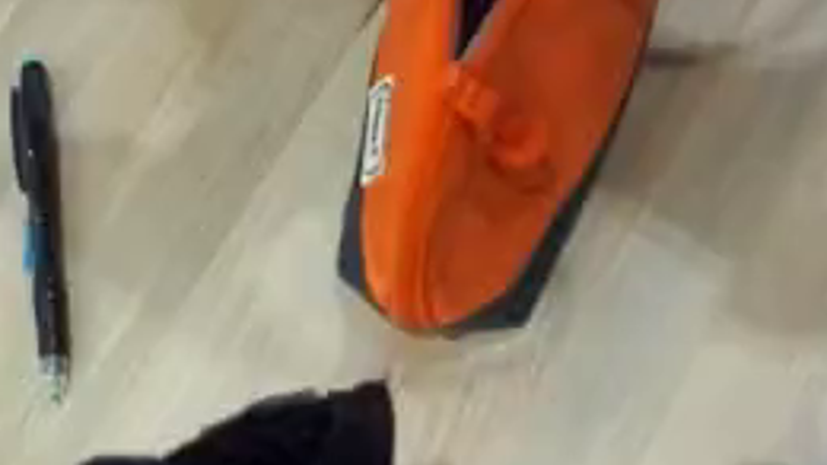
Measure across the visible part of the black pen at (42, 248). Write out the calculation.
Physical size ≈ 14.0 cm
Edges: (27, 62), (55, 398)
Size in pixels = √((55 − 27)² + (398 − 62)²) = 337 px
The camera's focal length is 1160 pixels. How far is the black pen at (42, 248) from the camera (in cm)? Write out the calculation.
Depth = focal length × physical size / size in pixels = 1160 × 14.0 / 337 = 48.2 cm
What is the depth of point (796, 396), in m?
0.423
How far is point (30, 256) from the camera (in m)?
0.460
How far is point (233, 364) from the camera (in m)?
0.448
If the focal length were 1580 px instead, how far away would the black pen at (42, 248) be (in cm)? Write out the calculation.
Depth = focal length × physical size / size in pixels = 1580 × 14.0 / 337 = 65.6 cm
